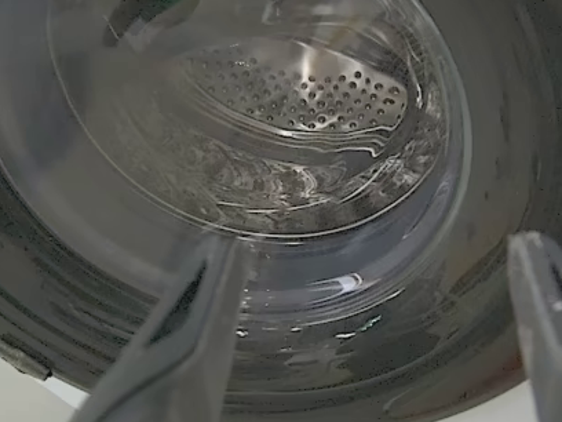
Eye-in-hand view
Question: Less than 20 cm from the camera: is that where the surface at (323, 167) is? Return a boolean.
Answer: False

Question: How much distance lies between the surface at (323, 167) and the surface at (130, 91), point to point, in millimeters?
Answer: approx 136 mm

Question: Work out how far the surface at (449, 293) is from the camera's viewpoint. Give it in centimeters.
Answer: It's 43.4 cm away.

